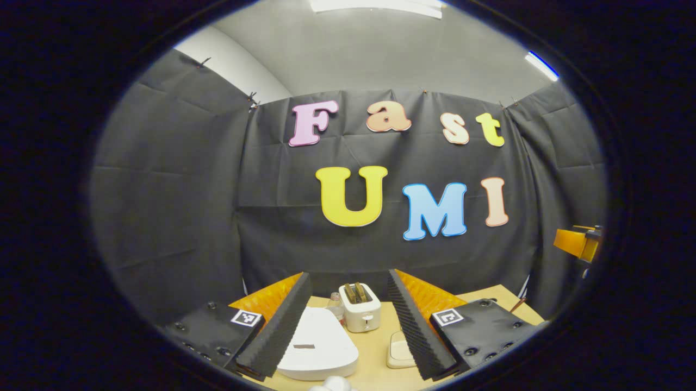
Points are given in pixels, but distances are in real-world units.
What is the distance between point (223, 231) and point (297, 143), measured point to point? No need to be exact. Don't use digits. twenty-eight inches
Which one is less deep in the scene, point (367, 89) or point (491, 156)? point (491, 156)
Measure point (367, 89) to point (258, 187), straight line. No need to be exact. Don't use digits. thirty-six inches
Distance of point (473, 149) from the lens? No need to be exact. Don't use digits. twenty-nine inches
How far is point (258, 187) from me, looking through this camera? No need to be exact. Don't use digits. thirty-four inches
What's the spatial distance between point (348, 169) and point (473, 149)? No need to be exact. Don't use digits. twenty-eight inches
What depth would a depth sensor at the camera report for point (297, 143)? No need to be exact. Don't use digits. thirty-four inches
